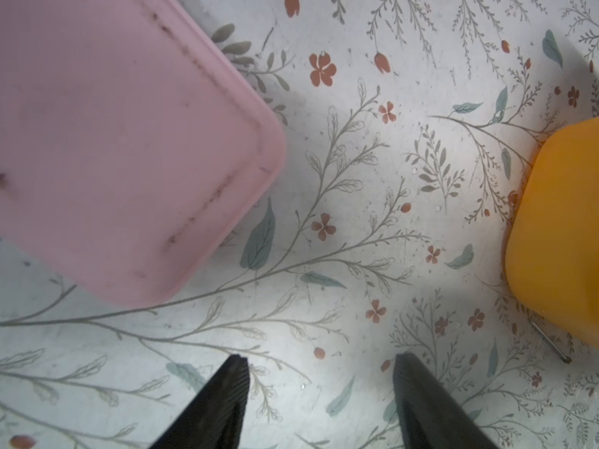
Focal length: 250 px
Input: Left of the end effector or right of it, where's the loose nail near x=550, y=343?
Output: right
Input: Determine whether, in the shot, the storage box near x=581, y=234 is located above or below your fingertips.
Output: above
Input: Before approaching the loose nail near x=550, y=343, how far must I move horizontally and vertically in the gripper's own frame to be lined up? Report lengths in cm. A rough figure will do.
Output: 21 right, then 11 down
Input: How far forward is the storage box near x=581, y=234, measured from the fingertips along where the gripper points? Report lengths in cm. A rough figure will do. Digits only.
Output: 7
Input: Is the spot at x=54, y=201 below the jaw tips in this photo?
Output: no
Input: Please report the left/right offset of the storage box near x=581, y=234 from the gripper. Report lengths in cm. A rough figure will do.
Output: 16 right
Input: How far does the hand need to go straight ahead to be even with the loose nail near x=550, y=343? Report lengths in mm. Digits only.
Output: 96
